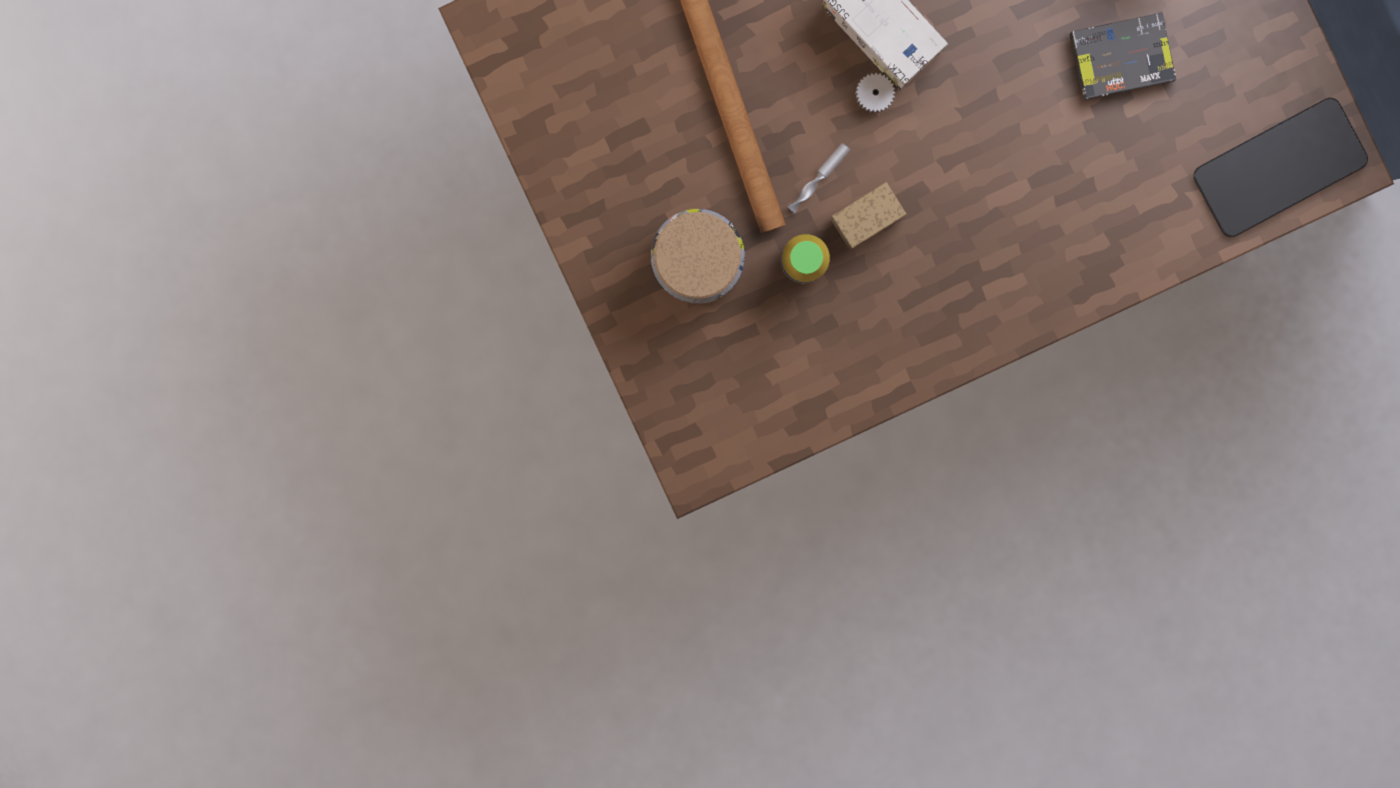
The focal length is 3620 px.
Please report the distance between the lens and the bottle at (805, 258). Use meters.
Around 3.36 metres
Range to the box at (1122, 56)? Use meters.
Around 3.44 metres
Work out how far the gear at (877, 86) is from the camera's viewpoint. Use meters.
Around 3.45 metres
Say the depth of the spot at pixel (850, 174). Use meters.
Around 3.47 metres
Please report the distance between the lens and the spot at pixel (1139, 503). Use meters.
Around 4.11 metres
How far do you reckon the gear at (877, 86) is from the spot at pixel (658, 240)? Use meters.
Around 0.27 metres
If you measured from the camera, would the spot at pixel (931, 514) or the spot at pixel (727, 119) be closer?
The spot at pixel (727, 119)
